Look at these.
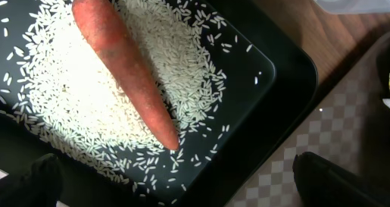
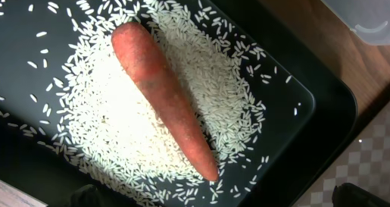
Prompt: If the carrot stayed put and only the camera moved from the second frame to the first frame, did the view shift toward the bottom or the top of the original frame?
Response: the bottom

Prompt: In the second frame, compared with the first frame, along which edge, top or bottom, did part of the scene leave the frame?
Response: bottom

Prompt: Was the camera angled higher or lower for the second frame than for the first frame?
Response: higher

